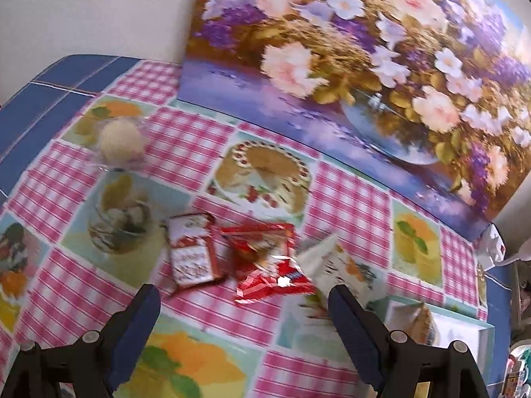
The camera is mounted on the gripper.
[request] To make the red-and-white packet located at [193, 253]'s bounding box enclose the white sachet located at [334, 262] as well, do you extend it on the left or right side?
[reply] right
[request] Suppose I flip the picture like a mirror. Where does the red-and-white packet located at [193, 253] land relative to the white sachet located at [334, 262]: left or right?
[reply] right
